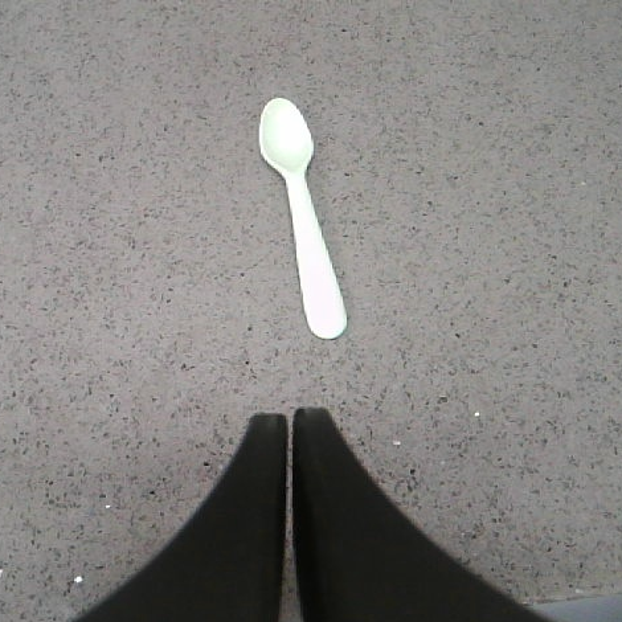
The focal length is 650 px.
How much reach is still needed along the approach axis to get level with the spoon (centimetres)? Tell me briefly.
Around 30.5 cm forward.

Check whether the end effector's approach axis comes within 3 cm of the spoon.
Yep.

